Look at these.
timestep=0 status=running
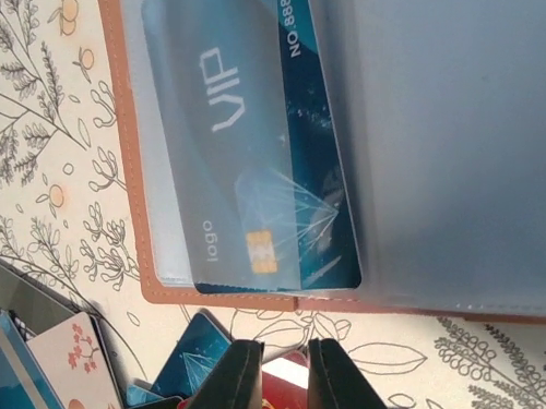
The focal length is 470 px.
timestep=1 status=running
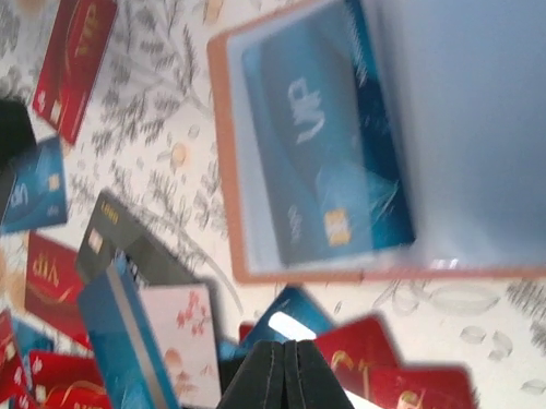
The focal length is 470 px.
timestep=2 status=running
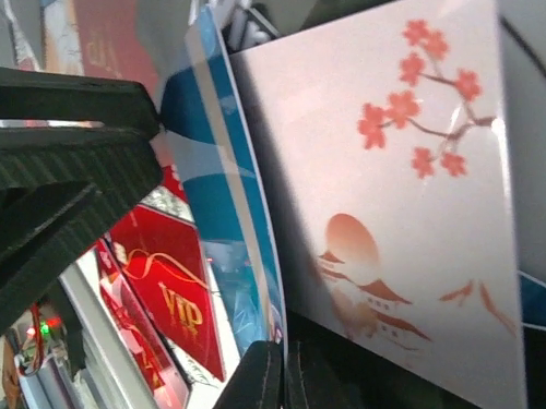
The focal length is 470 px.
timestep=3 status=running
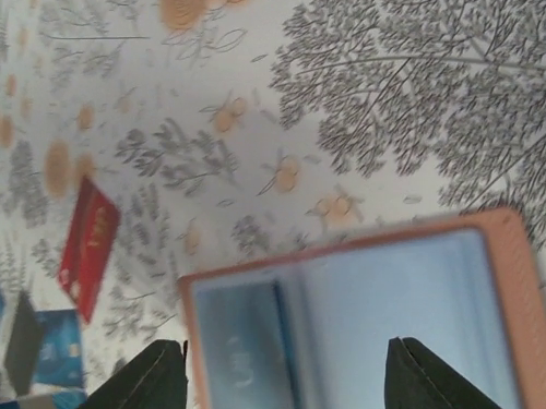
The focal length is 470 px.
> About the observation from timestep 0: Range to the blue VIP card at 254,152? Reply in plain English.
Its depth is about 11.7 cm.
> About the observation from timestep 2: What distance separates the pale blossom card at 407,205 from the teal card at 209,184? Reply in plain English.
roughly 5.7 cm
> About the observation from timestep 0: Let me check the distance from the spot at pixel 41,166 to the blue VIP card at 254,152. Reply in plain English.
I get 11.2 cm.
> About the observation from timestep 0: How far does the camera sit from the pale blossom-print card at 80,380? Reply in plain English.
That's 18.3 cm.
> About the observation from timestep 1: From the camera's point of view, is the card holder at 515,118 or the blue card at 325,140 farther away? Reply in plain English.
That would be the blue card.
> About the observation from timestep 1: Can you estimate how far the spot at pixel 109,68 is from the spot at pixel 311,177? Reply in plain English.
It's about 14.4 cm.
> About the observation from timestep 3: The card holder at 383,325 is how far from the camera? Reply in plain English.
About 15.9 cm from the camera.
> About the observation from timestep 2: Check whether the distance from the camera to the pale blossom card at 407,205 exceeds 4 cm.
yep
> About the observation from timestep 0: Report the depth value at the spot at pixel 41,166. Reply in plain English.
Estimated at 18.7 cm.
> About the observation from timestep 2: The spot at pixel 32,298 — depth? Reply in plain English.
11.7 cm, roughly.
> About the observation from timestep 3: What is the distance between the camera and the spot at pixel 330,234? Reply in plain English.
Around 18.1 cm.
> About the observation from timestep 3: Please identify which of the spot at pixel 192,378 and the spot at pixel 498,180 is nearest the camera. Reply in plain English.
Going with the spot at pixel 498,180.
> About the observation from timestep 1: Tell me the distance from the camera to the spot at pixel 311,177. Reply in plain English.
I'd estimate 16.5 cm.
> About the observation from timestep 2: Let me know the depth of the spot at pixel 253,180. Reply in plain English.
9.0 cm, roughly.
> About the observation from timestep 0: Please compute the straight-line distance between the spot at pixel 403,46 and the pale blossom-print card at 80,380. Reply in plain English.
approx 16.7 cm
